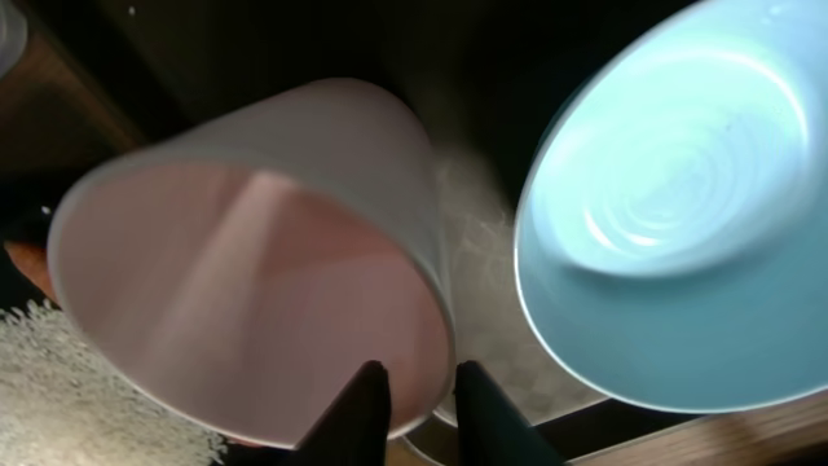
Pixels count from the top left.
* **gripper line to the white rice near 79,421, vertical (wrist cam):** down: 11 cm
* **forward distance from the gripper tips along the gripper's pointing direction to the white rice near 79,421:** 8 cm
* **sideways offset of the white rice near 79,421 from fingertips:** left: 18 cm
